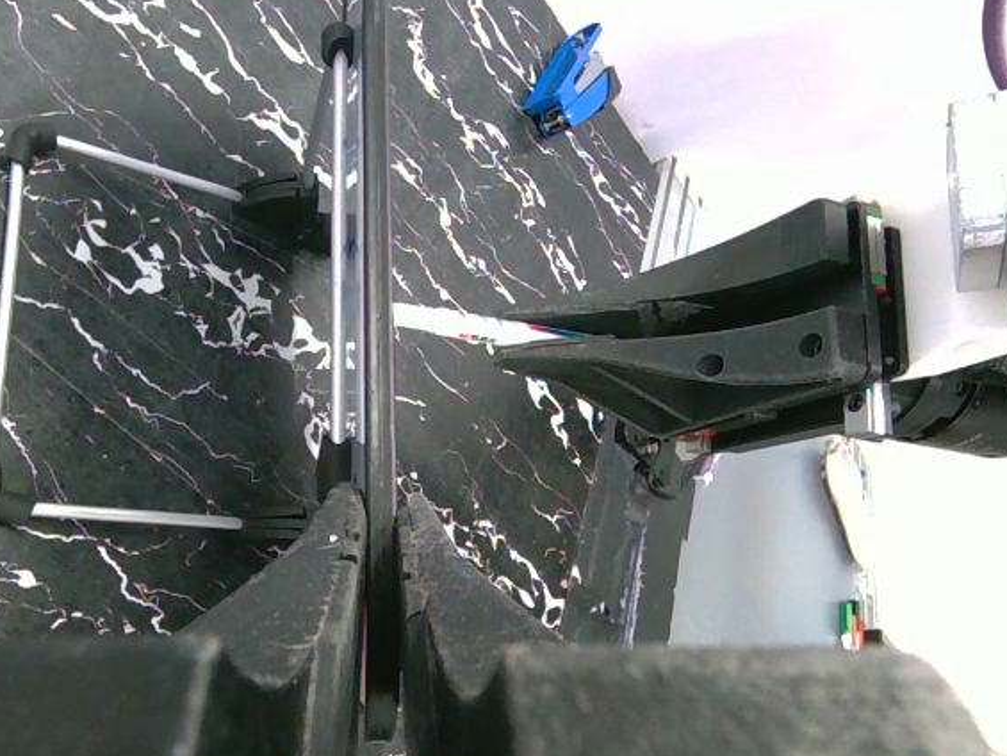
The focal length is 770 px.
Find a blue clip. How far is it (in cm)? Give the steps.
Pixel: (558, 106)
Edges: (552, 55), (594, 113)
Span in pixels = √((594 − 552)² + (113 − 55)²) = 72 px
Physical span ≈ 6.0 cm
Distance from the camera = focal length × physical span ÷ span in pixels = 770 × 6.0 ÷ 72 = 64.2 cm
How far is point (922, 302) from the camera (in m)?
0.230
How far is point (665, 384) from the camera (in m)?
0.288
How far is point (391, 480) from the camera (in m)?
0.137
